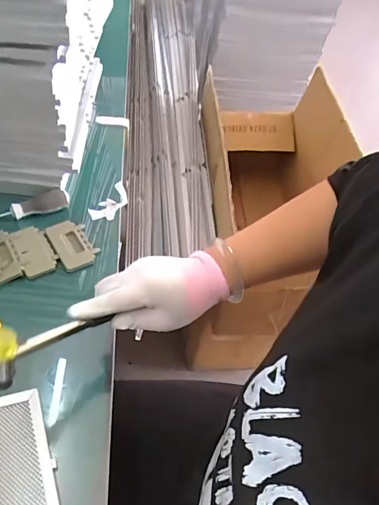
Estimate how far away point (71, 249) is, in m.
0.597
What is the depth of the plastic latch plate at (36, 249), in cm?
58.5
